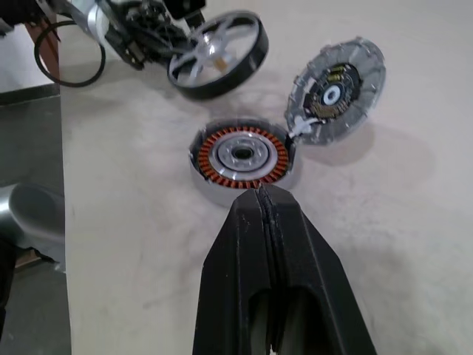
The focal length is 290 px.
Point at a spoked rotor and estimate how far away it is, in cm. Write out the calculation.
Pixel: (229, 48)
Edges: (175, 86), (262, 25)
Size in the image = sqrt((262 - 175)^2 + (86 - 25)^2) = 106 px
Real size ≈ 8.0 cm
Depth = focal length * real size / size in the image = 290 * 8.0 / 106 = 21.9 cm
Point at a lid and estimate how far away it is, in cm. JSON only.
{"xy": [334, 94], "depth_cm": 23.6}
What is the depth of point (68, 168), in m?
0.29
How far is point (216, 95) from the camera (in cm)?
22.5
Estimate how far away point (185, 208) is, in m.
0.25
